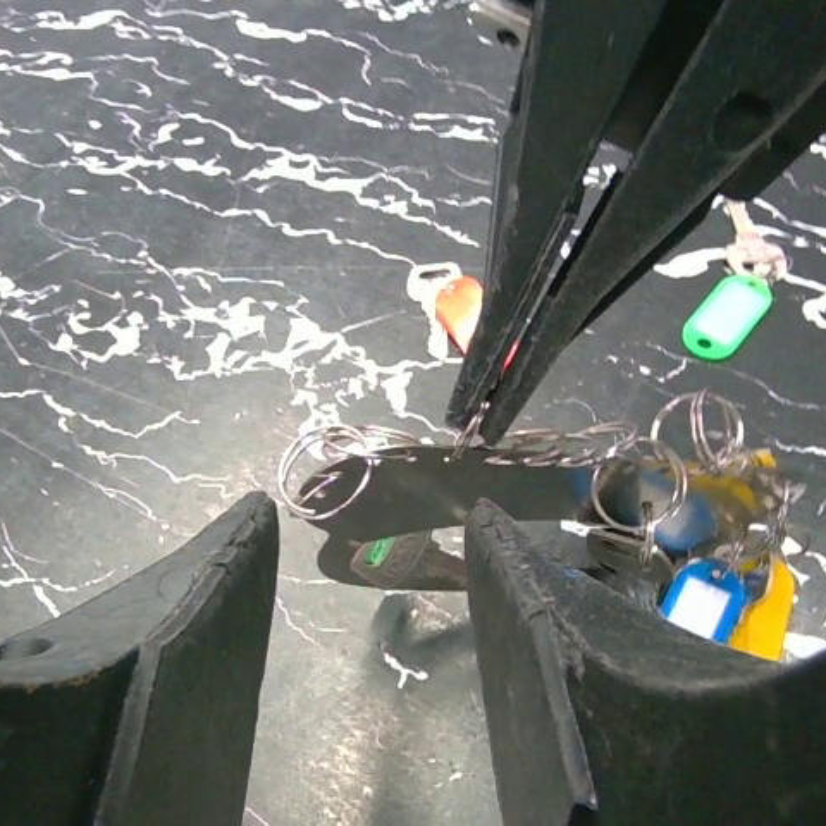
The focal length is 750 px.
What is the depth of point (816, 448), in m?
0.275
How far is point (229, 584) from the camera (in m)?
0.100
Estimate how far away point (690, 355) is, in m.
0.303
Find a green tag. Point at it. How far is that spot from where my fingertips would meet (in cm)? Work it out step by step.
Where the fingertips would meet: at (368, 509), depth ≈ 14.9 cm
Green tag: at (730, 310), depth ≈ 31.0 cm
Forward = object depth − fingertip depth = 31.0 − 14.9 = 16.1 cm
Right of the fingertips ≈ 14.9 cm
Down from the fingertips ≈ -6.4 cm
Straight-line distance = √(forward² + right² + down²) = √(16.1² + 14.9² + (-6.4)²) = 22.9 cm
